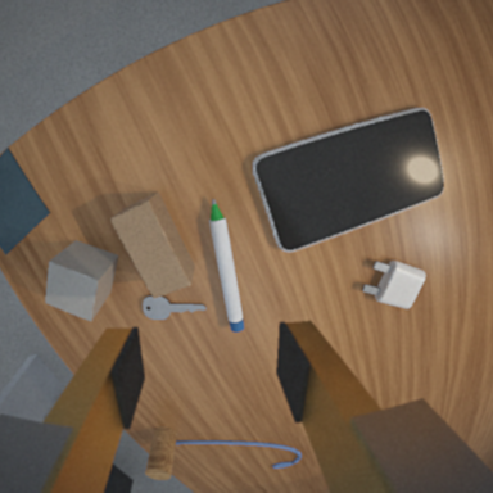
Find how much the block at x=80, y=279 is above or below the end effector axis, per the wrist camera. Roughly is fine.
=> Up 4 mm
How far is the box at x=154, y=245 from where the fingertips are? Roughly is fine.
=> 103 mm
Looking at this photo, what's the depth of the key at x=167, y=307? Roughly is fine.
=> 251 mm
Fingertips: closer than 100 mm to the plug at x=397, y=284?
=> No
Where does the tile at x=8, y=202 sit, left or right, with respect to the gripper?
=> Left
How far must the arm move sideways so the gripper is aligned with the marker at x=226, y=267? Roughly is fine.
=> Right 15 mm
Ignoring left-right and up-down, how far ahead of the fingers along the gripper's axis is the marker at x=226, y=267? Roughly is fine.
=> 118 mm
